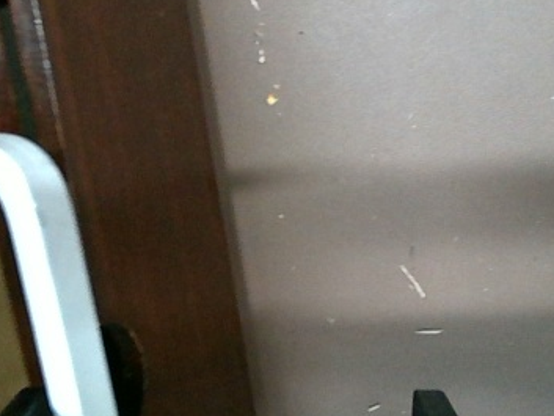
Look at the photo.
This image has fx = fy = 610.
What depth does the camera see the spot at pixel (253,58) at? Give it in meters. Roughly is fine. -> 0.26 m or so.
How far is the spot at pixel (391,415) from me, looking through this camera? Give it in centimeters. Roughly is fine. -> Roughly 28 cm.
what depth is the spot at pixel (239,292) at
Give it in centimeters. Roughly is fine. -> Approximately 29 cm.
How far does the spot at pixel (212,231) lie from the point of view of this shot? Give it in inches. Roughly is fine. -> Approximately 10 in.
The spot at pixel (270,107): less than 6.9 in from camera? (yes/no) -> no
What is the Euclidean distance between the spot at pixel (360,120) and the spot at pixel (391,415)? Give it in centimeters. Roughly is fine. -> Roughly 14 cm.
